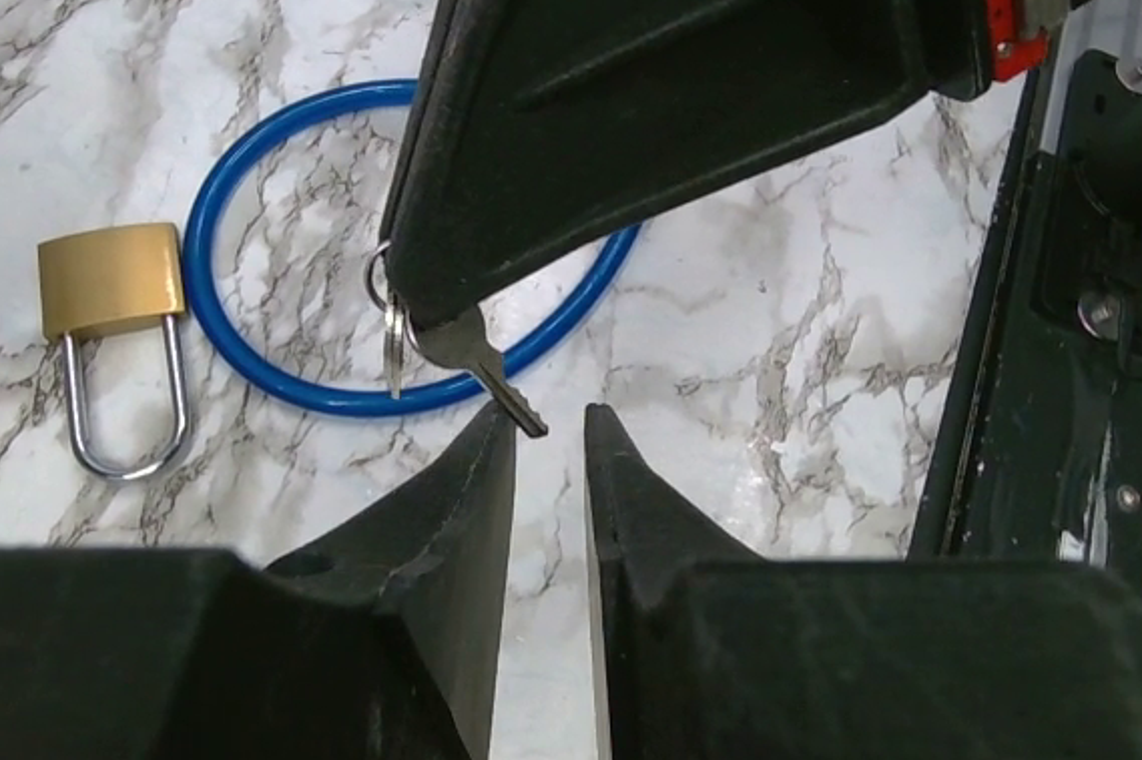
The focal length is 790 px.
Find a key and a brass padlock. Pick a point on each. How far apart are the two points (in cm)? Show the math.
Key: pixel (454, 345), depth ≈ 12.8 cm
Brass padlock: pixel (107, 279), depth ≈ 33.9 cm
Offset across the image ≈ 18.7 cm
Depth offset = 33.9 - 12.8 = 21.1 cm
Distance = sqrt(offset across the image^2 + depth offset^2) = sqrt(18.7^2 + 21.1^2) = 28.2 cm
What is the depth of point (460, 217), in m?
0.114
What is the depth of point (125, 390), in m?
0.338
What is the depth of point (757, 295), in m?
0.401
